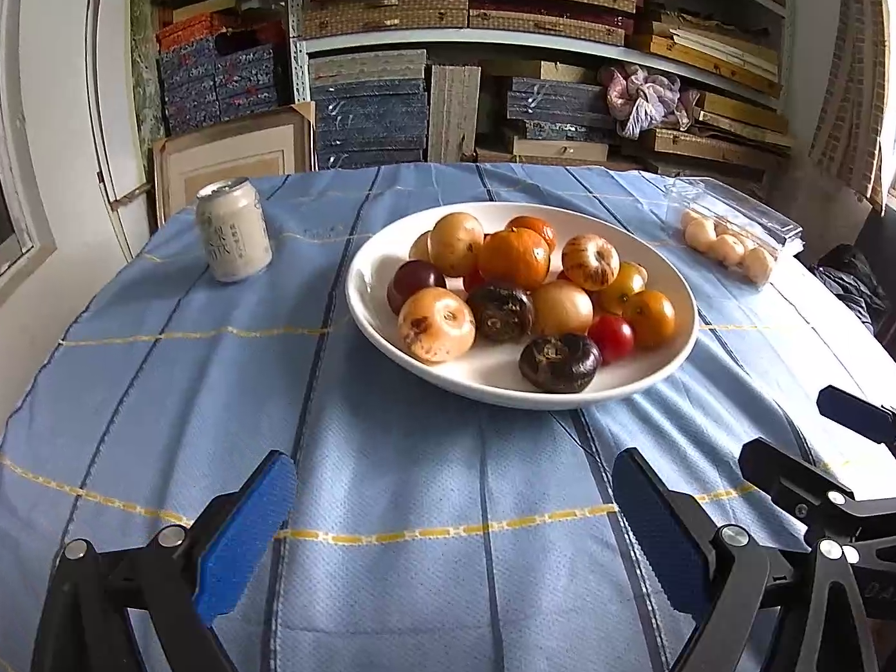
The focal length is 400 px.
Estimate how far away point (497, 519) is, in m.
0.174
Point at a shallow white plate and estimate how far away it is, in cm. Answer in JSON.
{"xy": [679, 347], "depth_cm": 22.4}
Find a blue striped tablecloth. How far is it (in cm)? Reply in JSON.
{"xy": [428, 579], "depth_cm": 15.0}
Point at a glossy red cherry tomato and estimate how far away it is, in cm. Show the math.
Pixel: (611, 338)
Edges: (601, 315), (623, 357)
Size in the image = √((623 − 601)² + (357 − 315)²) = 47 px
True size ≈ 2.9 cm
Distance = focal length × true size / size in the image = 400 × 2.9 / 47 = 24.7 cm
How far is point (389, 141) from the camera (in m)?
1.243
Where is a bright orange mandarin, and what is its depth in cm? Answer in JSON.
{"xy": [513, 257], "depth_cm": 24.2}
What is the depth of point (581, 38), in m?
0.988
